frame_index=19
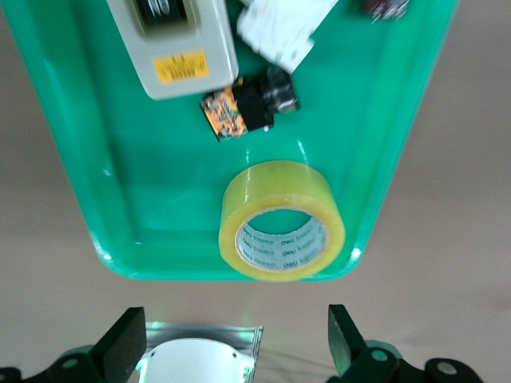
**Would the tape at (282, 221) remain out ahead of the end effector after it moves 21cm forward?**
No

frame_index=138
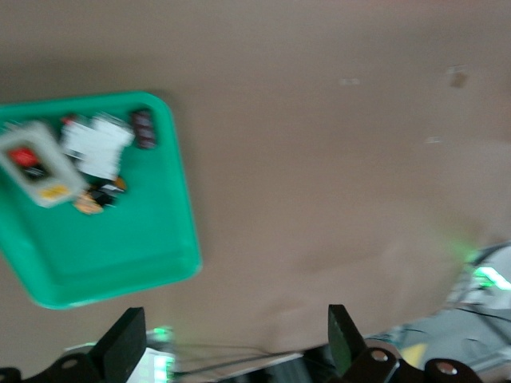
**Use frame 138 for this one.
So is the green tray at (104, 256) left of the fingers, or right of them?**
The lateral correction needed for the green tray at (104, 256) is to the left.

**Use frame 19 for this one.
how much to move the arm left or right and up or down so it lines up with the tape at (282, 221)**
Before approaching the tape at (282, 221), the arm must first move 3.5cm to the right and 2.0cm up.

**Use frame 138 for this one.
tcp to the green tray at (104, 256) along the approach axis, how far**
The axial distance from the jaws to the green tray at (104, 256) is 34.8cm.

